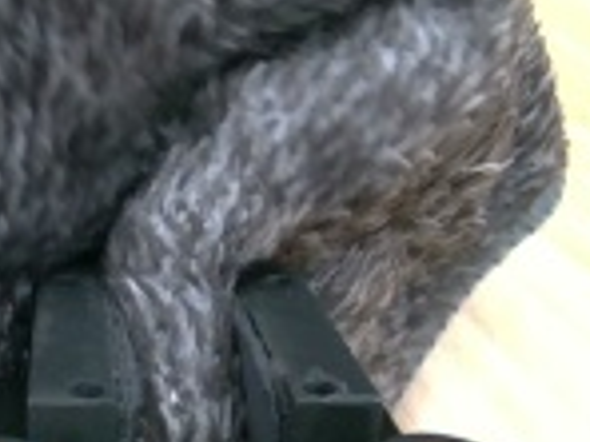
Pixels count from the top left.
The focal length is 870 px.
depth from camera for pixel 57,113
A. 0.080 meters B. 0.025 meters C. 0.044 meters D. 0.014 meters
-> A
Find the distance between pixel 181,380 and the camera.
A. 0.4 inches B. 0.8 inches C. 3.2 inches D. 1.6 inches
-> C
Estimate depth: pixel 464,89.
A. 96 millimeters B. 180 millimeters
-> A
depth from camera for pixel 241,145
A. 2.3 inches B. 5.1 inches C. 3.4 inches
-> C
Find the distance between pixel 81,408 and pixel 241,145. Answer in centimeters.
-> 3.1 centimeters
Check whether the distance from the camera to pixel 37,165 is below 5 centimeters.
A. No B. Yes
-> A
